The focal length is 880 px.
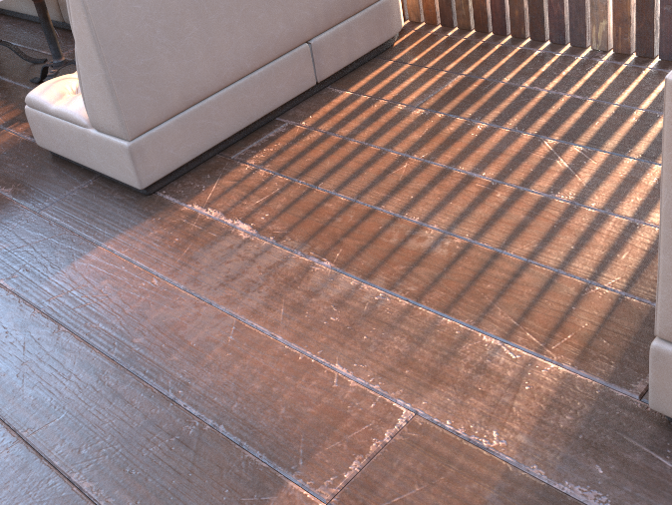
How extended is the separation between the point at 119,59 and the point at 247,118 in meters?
0.66

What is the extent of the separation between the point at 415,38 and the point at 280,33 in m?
0.86

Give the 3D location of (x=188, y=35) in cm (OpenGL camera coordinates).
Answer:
(-53, 79, -313)

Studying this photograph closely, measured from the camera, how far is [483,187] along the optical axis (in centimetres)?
294

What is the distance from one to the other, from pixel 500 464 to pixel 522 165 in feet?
4.19

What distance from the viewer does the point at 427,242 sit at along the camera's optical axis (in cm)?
274

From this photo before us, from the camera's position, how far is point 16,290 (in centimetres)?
288

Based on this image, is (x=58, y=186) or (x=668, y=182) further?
(x=58, y=186)

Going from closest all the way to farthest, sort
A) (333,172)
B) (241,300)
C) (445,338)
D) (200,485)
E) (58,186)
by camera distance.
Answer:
(200,485) → (445,338) → (241,300) → (333,172) → (58,186)

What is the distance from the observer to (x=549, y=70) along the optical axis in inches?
140

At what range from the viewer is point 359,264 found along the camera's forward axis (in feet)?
8.84

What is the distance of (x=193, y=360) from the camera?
2459mm

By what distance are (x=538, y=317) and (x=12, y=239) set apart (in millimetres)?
1883

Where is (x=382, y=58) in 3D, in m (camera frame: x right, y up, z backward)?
(0.21, 0.88, -3.94)

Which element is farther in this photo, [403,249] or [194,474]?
[403,249]

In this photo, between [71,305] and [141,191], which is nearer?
[71,305]

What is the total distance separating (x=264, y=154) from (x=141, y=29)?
27.1 inches

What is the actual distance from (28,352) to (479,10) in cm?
247

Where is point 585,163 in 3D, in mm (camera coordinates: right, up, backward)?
(829, 298, -2958)

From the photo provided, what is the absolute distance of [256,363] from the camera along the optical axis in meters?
2.41

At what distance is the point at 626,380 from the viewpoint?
85.0 inches

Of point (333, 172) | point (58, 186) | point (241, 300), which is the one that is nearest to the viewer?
point (241, 300)

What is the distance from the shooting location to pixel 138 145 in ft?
10.2
